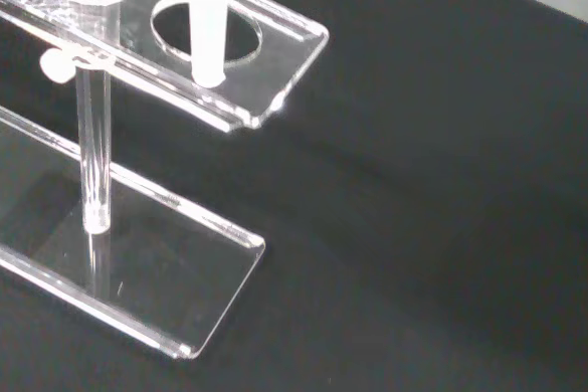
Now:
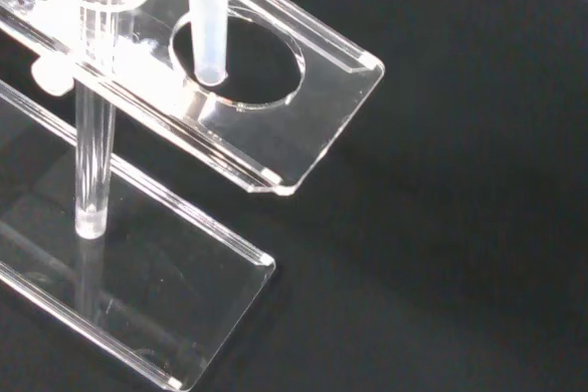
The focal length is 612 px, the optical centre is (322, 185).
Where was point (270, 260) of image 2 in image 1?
[260, 241]
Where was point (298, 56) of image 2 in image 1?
[256, 30]
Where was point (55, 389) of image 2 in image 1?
[76, 362]
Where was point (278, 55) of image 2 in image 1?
[241, 29]
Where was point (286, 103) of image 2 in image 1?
[250, 60]
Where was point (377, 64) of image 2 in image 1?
[323, 31]
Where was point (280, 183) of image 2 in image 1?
[249, 117]
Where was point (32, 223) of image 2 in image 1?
[44, 225]
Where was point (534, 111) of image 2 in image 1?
[491, 101]
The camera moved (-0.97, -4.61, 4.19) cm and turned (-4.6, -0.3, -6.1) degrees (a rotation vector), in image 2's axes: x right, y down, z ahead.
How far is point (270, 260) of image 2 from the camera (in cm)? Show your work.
Match in image 1: (260, 241)
Lens distortion: small
With the camera's turn undone = (260, 241) rotated by (4.6, 0.3, 6.1) degrees = (260, 185)
Disparity in y = 185 - 260 = -75 px
Pixels from centre = 185 - 185 = 0 px
Depth = (focal length * move down - pixels from centre * move ahead) / disparity = (612 * (-4.61) - 0 * 4.19) / (-75) = (-2821.32 - 0) / (-75) = -2821.32 / (-75) = 37.6 cm
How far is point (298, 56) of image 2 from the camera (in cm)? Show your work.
Match in image 1: (256, 30)
Lens distortion: small
With the camera's turn undone = (256, 30) rotated by (4.6, 0.3, 6.1) degrees = (278, -29)
Disparity in y = -29 - 56 = -85 px
Pixels from centre = -29 - 185 = -214 px
Depth = (focal length * move down - pixels from centre * move ahead) / disparity = (612 * (-4.61) - (-214) * 4.19) / (-85) = (-2821.32 - (-896.66)) / (-85) = -1924.66 / (-85) = 22.6 cm
